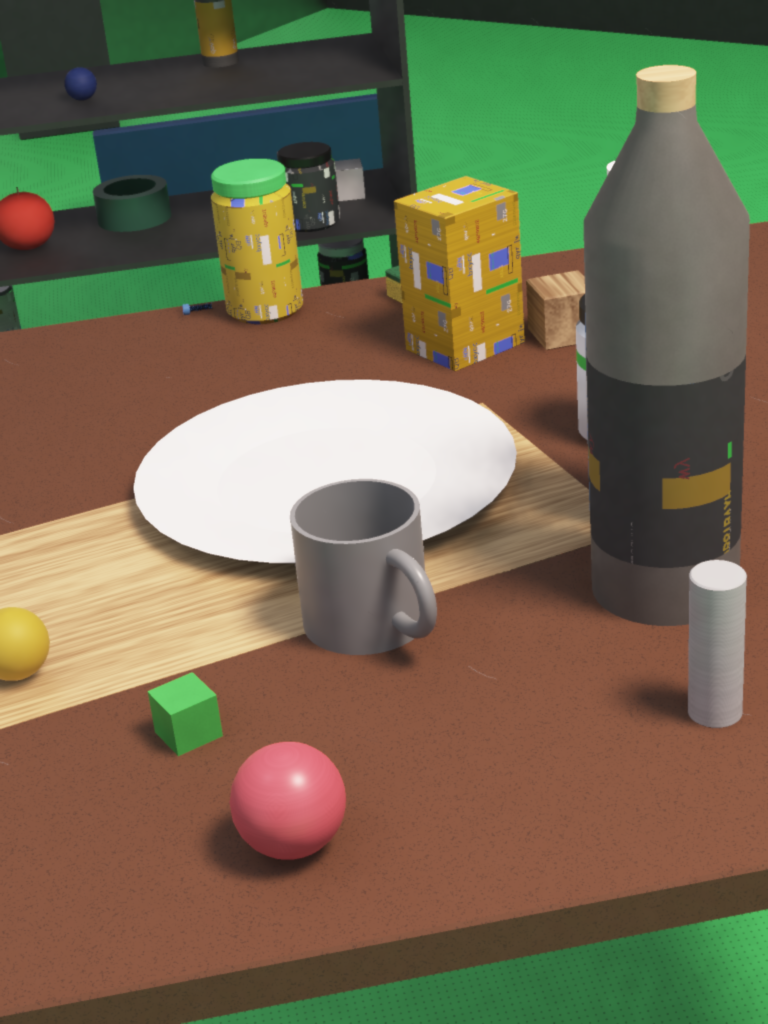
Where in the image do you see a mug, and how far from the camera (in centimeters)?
[365,574], 94.0 centimeters

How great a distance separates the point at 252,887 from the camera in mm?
803

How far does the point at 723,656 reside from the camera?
85.7 centimetres

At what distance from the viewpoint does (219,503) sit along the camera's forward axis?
113.1 cm

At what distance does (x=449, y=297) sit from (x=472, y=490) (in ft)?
0.727

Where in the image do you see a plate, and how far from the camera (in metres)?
(311, 443), 1.198 metres

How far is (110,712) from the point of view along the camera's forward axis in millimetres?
938

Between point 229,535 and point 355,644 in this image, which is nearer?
point 355,644

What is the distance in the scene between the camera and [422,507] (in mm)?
1097

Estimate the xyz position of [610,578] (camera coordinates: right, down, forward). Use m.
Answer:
(0.133, 0.039, 0.973)

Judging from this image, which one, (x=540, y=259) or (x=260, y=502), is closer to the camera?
(x=260, y=502)

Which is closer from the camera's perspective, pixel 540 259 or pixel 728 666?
pixel 728 666

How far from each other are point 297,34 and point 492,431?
412.8 centimetres

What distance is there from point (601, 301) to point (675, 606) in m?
0.189

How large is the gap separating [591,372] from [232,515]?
0.300 metres

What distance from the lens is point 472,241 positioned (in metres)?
1.258

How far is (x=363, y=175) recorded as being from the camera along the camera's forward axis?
2.501m

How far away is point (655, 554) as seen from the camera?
945mm

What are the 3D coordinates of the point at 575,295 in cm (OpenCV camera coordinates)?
(15.0, -16.9, 129.8)
